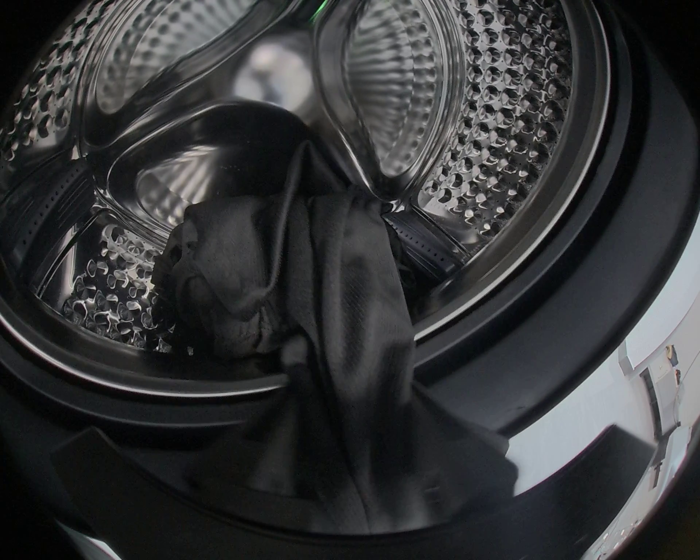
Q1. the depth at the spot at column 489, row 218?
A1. 20.1 centimetres

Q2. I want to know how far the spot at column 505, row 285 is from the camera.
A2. 9.1 centimetres

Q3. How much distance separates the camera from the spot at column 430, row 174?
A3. 26.7 centimetres

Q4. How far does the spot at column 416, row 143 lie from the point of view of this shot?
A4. 25.7 centimetres

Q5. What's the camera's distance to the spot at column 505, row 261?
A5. 9.5 centimetres

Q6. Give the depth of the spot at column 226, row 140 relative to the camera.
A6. 15.5 centimetres

